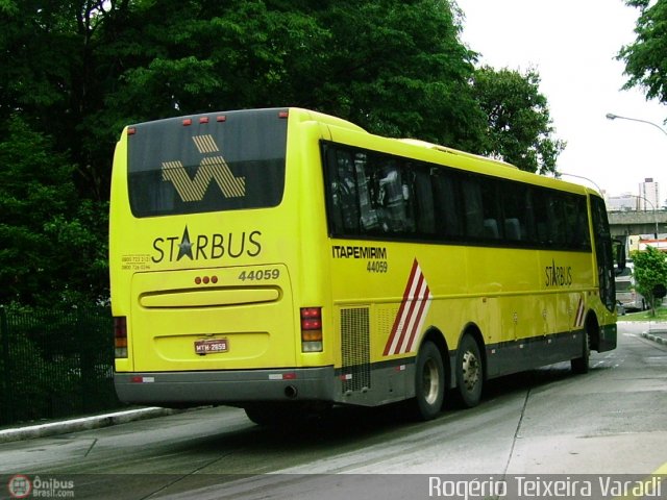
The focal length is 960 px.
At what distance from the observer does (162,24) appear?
2095 cm

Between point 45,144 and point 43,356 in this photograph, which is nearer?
point 43,356

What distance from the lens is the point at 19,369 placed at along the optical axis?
14.6m

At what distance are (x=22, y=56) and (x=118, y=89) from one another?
210cm

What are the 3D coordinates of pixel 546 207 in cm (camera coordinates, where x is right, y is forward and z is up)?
(389, 1759, 77)

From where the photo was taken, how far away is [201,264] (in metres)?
10.5

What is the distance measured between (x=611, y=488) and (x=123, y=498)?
402 cm

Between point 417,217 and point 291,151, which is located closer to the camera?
point 291,151

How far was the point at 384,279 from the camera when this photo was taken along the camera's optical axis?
11570 mm

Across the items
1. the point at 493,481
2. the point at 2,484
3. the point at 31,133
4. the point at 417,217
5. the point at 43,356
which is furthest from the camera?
the point at 31,133

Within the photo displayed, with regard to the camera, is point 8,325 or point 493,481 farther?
point 8,325

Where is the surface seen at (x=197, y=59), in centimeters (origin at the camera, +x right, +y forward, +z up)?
(-268, 1902, 375)

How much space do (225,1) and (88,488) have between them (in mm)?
14202

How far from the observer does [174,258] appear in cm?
1067

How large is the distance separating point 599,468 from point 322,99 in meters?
16.0

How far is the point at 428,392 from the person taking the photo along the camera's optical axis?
12703mm

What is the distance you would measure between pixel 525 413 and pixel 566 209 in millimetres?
6760

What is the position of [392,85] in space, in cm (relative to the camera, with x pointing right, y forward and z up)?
(139, 2275, 387)

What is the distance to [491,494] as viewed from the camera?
7.49m

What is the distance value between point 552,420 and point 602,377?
668cm

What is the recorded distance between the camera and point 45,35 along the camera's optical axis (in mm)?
20906

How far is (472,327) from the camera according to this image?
14.2 m

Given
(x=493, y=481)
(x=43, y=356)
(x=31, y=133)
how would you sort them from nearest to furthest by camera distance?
(x=493, y=481) → (x=43, y=356) → (x=31, y=133)
